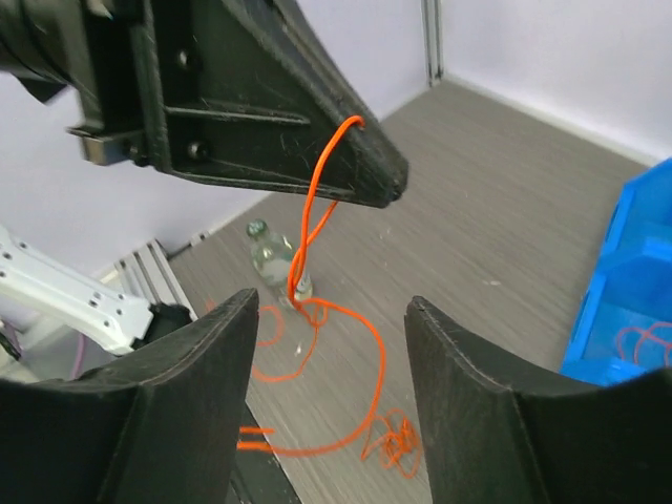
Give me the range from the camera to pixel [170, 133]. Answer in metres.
0.138 metres
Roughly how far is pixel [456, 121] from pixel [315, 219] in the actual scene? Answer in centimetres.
34.7 centimetres
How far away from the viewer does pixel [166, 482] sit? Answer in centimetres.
7.4 centimetres
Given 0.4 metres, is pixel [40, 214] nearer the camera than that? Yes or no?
no
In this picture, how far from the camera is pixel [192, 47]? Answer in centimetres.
13.4 centimetres
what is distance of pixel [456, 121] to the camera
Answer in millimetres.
808 millimetres
